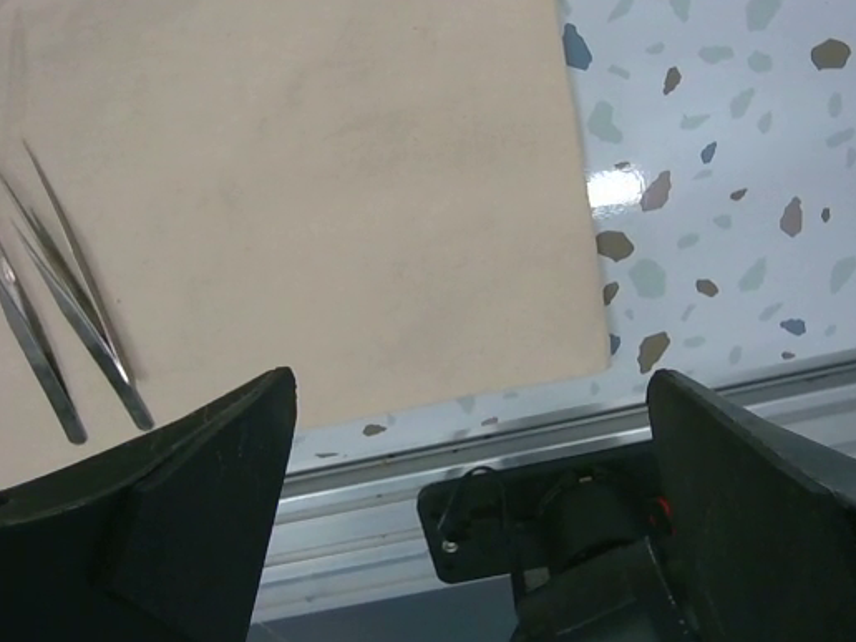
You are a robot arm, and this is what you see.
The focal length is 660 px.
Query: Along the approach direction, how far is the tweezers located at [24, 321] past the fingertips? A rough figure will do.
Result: In the pointing direction, the distance still to close between the jaws and the tweezers located at [24, 321] is 0.13m.
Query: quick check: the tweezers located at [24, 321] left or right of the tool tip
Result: Aligning the TCP with the tweezers located at [24, 321] requires a shift to the left.
